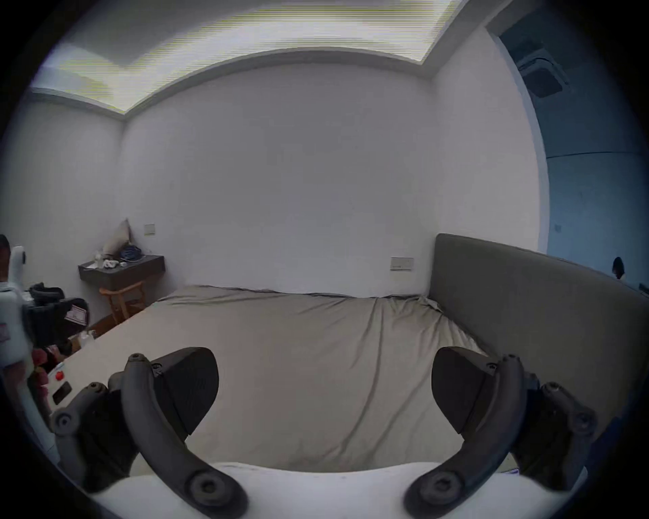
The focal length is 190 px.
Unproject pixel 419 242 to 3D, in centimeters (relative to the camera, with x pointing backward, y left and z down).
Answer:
(-128.3, -68.7, -12.5)

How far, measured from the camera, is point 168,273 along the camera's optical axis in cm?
138.6

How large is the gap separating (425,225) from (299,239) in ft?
2.988

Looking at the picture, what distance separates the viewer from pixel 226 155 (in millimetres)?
1178

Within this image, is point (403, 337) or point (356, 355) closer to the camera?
point (356, 355)

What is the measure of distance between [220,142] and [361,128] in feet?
3.451

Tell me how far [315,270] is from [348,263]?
23.2 cm

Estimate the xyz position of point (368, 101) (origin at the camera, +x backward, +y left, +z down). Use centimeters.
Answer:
(-107.3, -32.6, -116.2)

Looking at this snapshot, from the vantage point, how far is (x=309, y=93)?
1.065m

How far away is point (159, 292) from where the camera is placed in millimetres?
1434

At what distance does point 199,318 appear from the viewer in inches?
35.86

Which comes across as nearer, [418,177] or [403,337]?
[403,337]

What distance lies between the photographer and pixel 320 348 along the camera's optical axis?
783 millimetres

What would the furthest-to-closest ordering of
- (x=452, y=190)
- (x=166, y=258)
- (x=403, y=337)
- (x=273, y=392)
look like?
(x=166, y=258) > (x=452, y=190) > (x=403, y=337) > (x=273, y=392)

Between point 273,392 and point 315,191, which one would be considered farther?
point 315,191

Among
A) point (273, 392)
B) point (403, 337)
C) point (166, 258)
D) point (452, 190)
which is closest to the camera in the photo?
point (273, 392)

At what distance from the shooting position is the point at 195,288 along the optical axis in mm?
1295

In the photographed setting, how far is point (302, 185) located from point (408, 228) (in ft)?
2.595

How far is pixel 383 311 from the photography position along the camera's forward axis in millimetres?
1143

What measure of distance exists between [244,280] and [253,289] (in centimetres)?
9.9

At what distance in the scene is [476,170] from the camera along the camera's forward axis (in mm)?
801

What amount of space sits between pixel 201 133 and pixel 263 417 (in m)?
1.834

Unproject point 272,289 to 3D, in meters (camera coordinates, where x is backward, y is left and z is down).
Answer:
(-1.383, 0.384, 0.220)
